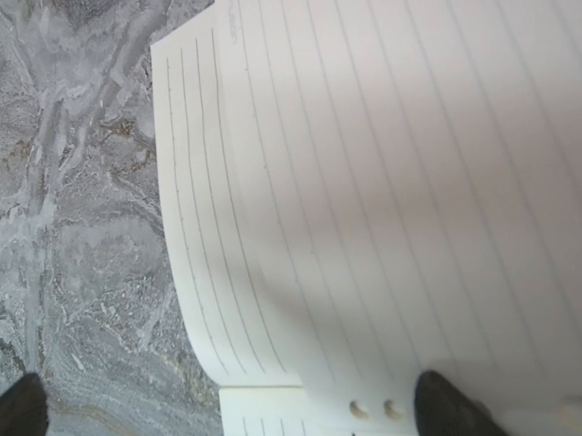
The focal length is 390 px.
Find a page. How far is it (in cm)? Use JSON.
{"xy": [234, 333], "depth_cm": 14.9}
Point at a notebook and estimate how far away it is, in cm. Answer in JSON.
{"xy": [485, 111], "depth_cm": 9.4}
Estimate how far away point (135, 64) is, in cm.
18.8
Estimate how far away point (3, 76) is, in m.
0.270
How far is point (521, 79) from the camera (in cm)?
9.0
